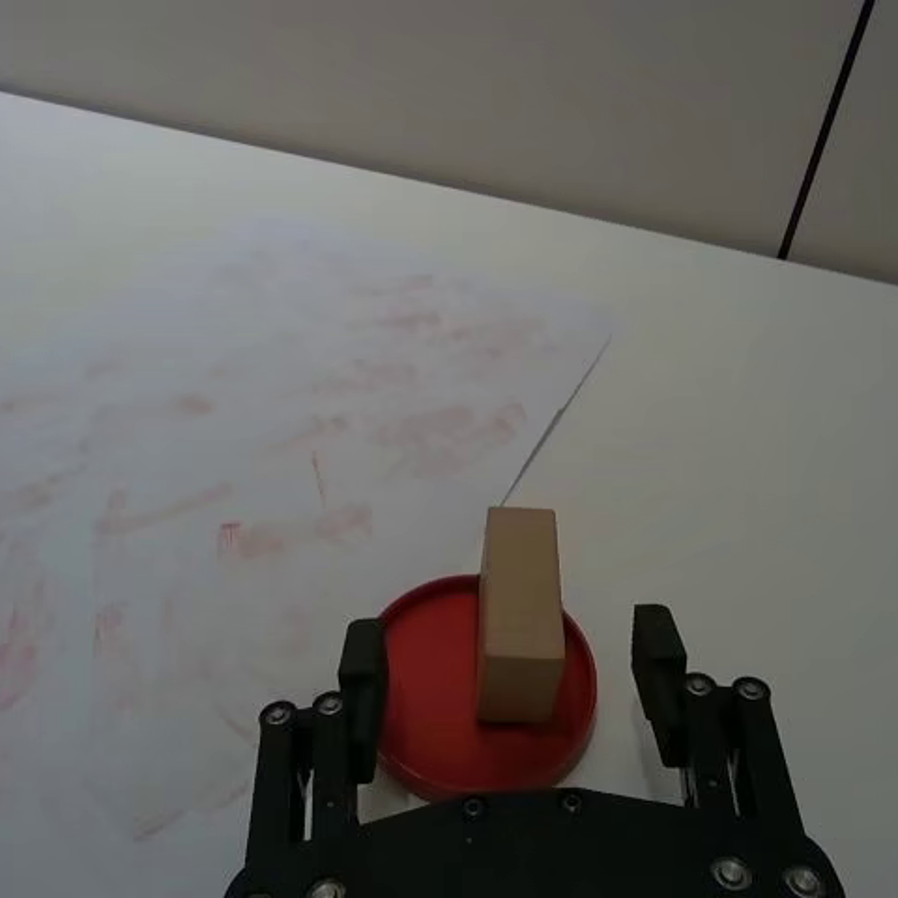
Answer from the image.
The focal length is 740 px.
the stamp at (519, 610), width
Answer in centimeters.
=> I'd estimate 2.0 centimeters.
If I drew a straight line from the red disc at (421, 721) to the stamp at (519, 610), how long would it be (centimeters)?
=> Somewhere around 4.6 centimeters.
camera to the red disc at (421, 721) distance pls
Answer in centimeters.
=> It's about 19.8 centimeters away.
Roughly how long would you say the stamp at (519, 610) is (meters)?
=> Somewhere around 0.056 meters.
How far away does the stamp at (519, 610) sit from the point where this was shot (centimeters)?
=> It's roughly 18.0 centimeters from the lens.
